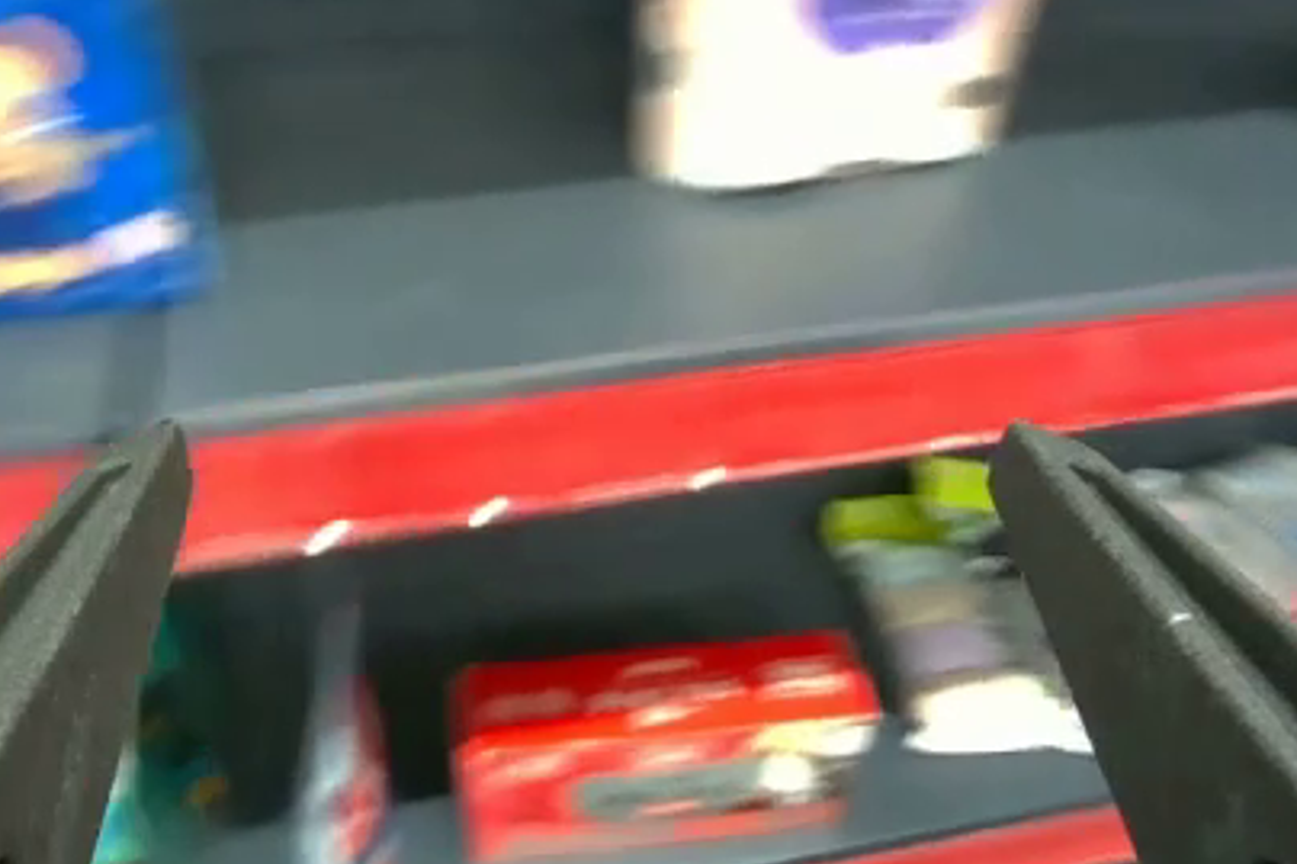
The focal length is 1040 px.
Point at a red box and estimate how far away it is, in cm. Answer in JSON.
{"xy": [666, 743], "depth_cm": 61.3}
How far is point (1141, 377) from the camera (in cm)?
39.9
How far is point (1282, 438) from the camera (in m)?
0.916
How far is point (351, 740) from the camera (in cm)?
59.5
